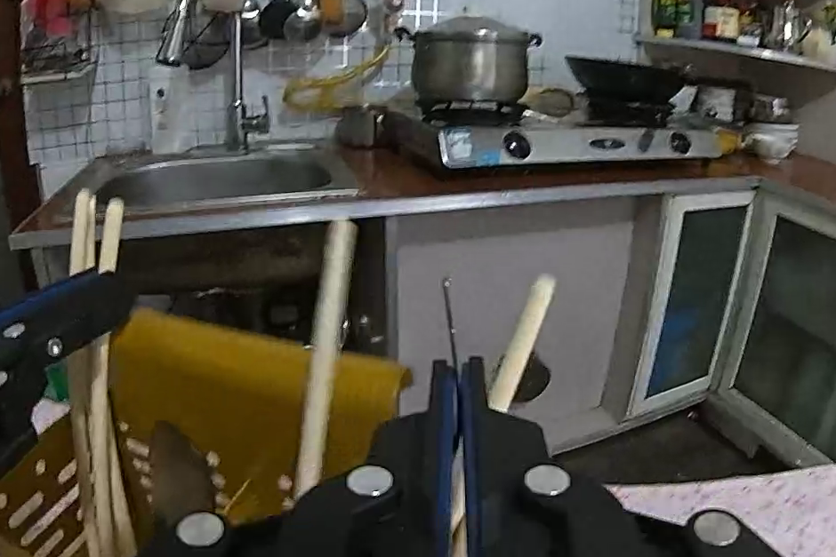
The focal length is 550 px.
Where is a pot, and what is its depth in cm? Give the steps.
Location: (463, 58)
Edge pixels: (413, 60), (527, 59)
Apparent size = √((527 - 413)² + (60 - 59)²) = 114 px
True size ≈ 22.9 cm
Distance = focal length · true size / apparent size = 550 · 22.9 / 114 = 110.5 cm
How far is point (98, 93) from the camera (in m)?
1.10
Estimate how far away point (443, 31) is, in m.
1.02
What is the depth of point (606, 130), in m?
1.06
